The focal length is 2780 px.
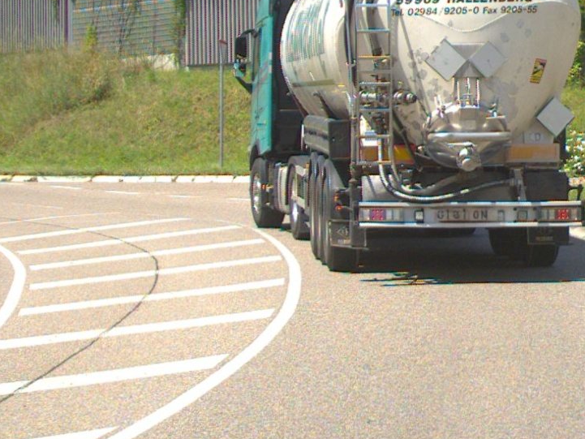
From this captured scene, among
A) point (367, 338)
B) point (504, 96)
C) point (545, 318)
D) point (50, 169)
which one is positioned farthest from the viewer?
point (50, 169)

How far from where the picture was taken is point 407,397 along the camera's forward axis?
666 inches

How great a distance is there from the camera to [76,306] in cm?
2579

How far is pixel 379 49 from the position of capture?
2716 cm

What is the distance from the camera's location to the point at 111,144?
241 feet

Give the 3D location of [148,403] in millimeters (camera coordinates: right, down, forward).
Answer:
(-848, 1080, 16510)

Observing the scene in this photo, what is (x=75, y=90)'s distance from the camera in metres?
76.6

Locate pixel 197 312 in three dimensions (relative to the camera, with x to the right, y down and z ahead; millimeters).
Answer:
(-829, 814, 24505)

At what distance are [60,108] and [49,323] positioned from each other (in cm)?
5328

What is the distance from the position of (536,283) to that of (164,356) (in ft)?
29.9

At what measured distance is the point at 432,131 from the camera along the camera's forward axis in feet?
90.5

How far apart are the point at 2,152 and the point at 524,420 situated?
199ft

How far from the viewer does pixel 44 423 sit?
50.8 feet

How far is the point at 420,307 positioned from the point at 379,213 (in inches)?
88.6

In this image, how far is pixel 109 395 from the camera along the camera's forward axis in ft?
56.4

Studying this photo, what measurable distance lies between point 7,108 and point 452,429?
63.2 m

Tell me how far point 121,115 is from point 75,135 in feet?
4.36

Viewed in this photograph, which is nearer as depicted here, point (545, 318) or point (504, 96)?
point (545, 318)

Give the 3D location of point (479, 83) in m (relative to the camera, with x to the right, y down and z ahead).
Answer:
(1.83, -1.33, 27.11)

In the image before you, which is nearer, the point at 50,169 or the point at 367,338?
the point at 367,338

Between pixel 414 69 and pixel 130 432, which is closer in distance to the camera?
pixel 130 432

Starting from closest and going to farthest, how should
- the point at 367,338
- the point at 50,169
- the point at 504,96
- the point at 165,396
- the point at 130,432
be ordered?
the point at 130,432 → the point at 165,396 → the point at 367,338 → the point at 504,96 → the point at 50,169

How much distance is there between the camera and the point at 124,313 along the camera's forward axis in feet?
80.8
